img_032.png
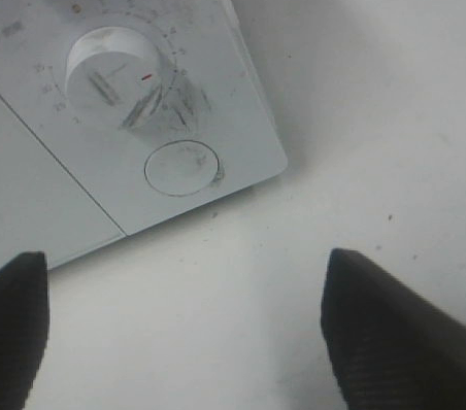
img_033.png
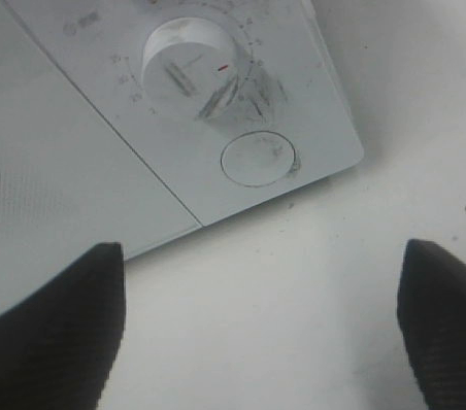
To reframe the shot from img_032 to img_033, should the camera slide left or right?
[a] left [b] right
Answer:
[a] left
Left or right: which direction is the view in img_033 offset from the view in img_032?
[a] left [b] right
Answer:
[a] left
